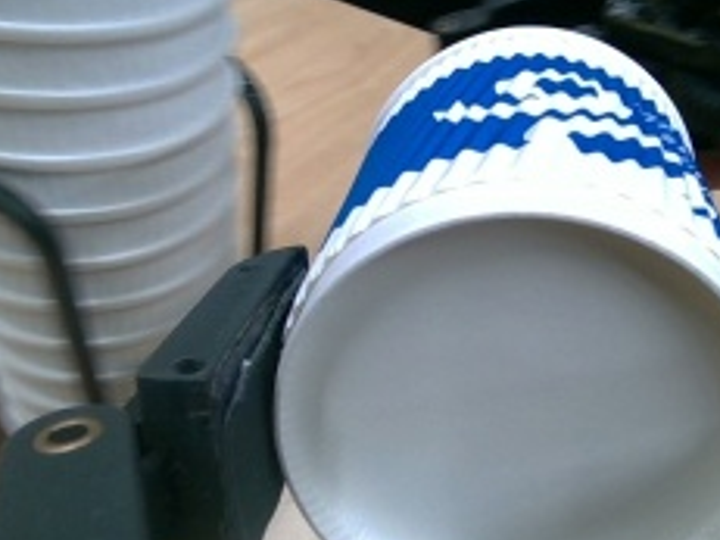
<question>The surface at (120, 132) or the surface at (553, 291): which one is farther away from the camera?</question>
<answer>That's the surface at (120, 132).</answer>
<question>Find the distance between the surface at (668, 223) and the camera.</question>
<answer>Depth: 0.064 meters.</answer>
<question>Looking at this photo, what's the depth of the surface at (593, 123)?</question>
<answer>Roughly 0.076 meters.</answer>
